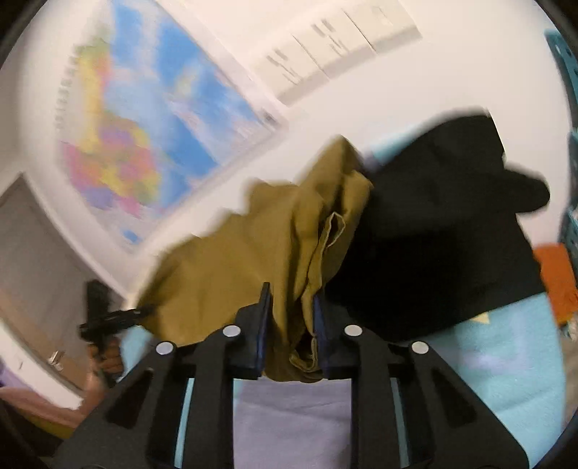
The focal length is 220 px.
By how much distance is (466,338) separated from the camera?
4.11 inches

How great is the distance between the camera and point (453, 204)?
0.150m

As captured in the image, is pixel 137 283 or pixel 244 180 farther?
pixel 137 283

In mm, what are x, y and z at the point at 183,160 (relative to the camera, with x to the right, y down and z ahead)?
(-237, -162, 434)

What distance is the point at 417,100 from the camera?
9.99 inches

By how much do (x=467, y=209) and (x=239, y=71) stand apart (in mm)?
366

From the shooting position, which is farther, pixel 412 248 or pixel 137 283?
pixel 137 283

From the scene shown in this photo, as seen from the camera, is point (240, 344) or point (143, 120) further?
point (143, 120)

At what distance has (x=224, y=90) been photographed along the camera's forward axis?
314 millimetres

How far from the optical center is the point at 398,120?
0.941 feet

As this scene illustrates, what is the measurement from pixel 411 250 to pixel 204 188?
447mm

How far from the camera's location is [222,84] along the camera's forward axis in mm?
307

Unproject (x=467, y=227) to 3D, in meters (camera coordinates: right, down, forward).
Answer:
(0.139, -0.005, 0.134)

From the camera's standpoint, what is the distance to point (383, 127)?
30.3 cm

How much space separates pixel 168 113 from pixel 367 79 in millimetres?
376

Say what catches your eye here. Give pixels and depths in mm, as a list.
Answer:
- black garment (440, 234): 148 mm
- wall map (145, 126): 382 mm

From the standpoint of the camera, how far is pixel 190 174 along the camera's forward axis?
456 mm

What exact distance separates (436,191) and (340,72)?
0.227 meters
